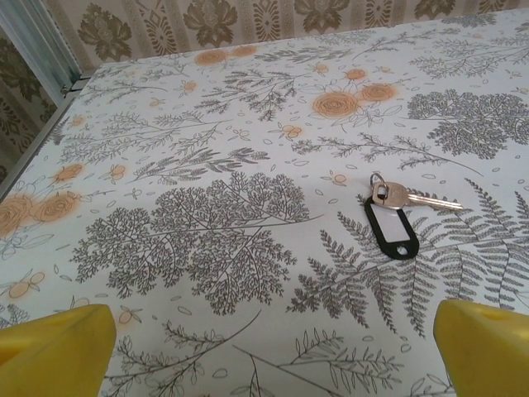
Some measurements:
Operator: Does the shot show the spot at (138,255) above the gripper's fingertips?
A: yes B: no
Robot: A
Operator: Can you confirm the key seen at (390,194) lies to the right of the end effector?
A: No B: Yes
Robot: B
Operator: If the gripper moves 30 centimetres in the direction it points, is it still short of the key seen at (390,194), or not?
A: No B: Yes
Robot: A
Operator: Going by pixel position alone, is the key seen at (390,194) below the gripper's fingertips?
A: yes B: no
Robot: B
